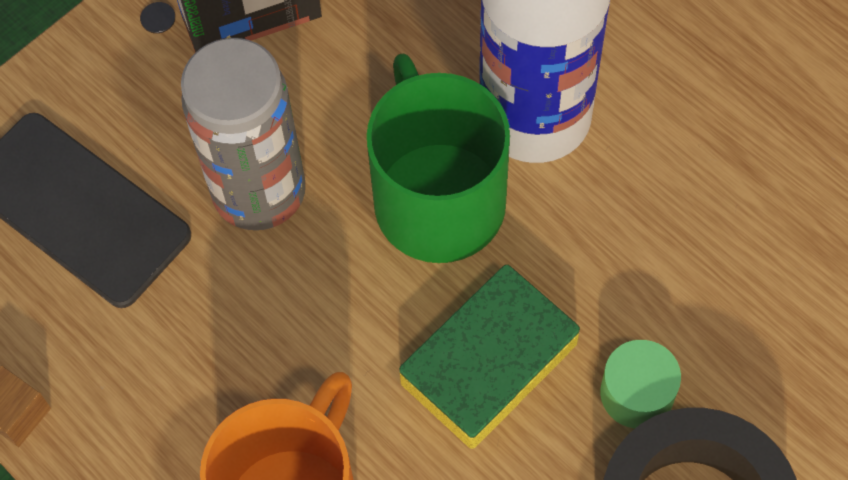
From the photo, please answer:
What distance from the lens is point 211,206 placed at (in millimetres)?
1083

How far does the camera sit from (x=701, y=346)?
1036 millimetres

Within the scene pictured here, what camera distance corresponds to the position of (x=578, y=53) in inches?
38.23

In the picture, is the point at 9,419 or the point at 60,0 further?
the point at 60,0

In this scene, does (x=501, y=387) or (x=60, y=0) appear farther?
(x=60, y=0)

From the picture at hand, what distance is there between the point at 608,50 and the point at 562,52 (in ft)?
0.56

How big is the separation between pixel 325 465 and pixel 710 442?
232 millimetres

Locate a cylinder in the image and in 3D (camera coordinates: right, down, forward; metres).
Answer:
(639,382), at (0.130, 0.086, 0.992)

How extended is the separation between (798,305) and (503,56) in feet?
0.82

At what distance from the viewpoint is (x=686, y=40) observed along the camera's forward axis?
3.696 ft

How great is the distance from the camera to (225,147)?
961mm

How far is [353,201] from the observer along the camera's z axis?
3.550 feet

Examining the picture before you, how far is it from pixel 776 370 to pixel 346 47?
0.36 meters

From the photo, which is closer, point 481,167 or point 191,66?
point 191,66

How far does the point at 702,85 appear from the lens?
3.648ft

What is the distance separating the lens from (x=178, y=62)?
1127 millimetres

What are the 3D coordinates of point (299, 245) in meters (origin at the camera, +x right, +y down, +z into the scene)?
(-0.081, 0.004, 1.070)

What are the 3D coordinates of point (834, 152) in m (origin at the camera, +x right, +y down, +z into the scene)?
(0.272, -0.058, 1.090)

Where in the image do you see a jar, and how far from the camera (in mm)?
(244, 133), 955 mm
